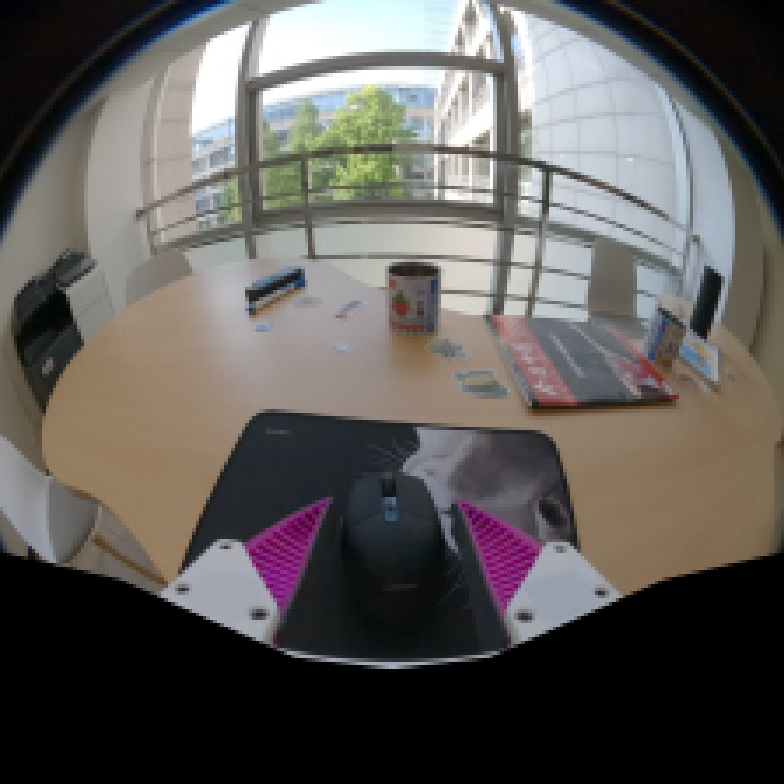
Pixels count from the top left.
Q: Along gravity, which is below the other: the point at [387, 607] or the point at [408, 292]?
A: The point at [387, 607]
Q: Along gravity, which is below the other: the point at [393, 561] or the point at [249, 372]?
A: The point at [249, 372]
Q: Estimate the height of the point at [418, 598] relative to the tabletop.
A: ~2.9cm
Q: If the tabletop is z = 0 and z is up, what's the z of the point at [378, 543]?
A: ~4.3cm
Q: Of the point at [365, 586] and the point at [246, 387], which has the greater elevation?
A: The point at [365, 586]
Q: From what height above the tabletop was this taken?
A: ~21.0cm
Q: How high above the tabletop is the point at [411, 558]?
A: ~4.3cm
